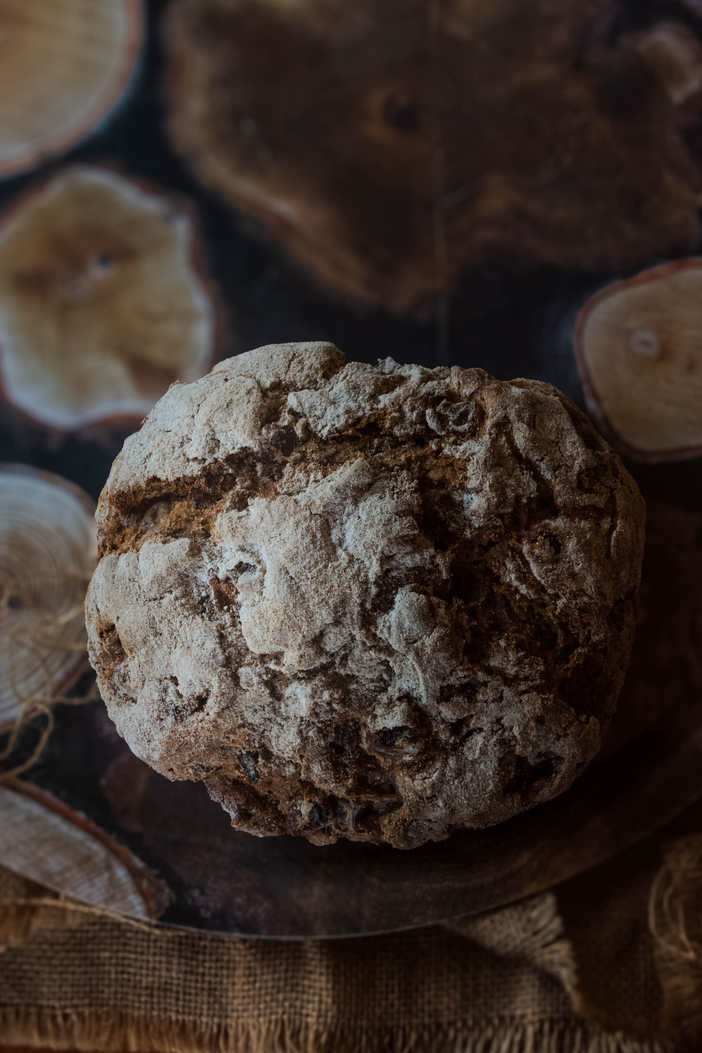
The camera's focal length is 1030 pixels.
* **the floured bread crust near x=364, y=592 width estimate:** 18.0 centimetres.
